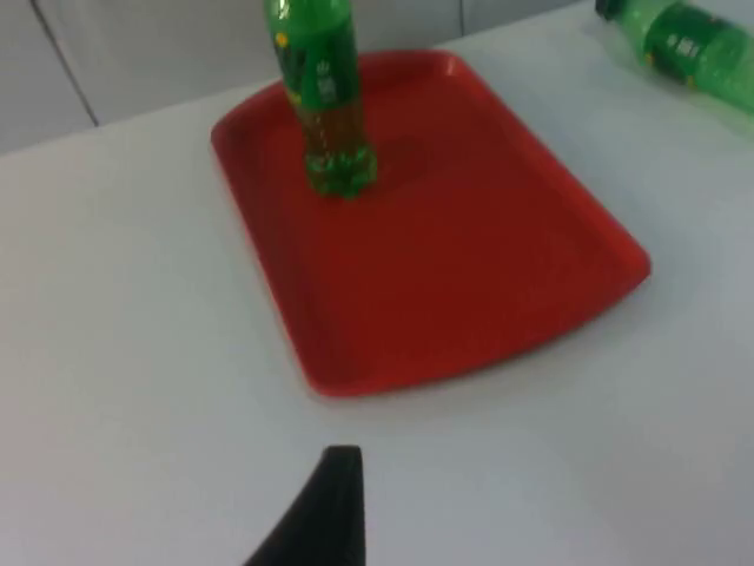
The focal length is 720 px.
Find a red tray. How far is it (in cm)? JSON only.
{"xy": [477, 252], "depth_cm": 54.8}
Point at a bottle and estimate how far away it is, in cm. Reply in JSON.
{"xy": [312, 30], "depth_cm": 48.3}
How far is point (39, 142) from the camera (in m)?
0.70
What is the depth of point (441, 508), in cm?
42.2
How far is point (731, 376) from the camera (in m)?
0.46
